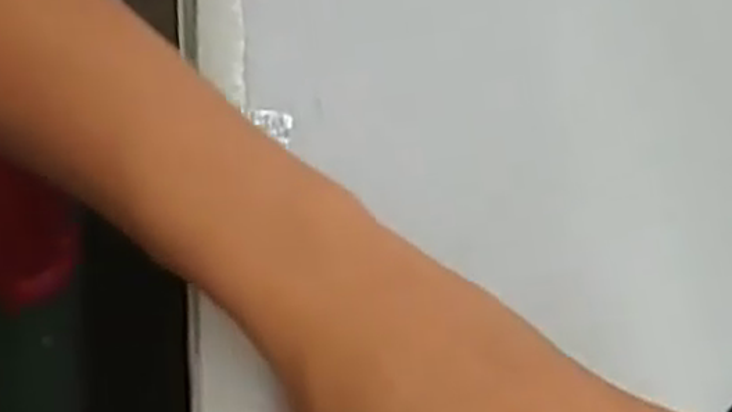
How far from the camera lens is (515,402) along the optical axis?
0.25 meters

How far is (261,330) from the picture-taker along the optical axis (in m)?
0.28

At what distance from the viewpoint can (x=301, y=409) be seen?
0.908 feet

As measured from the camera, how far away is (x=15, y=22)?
308mm

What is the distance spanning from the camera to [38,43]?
0.31 meters
